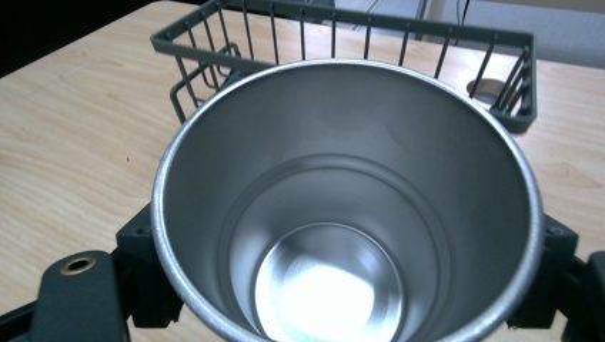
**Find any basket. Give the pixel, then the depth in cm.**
(357, 43), 40.3 cm

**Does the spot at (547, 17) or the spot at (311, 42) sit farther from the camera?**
the spot at (547, 17)

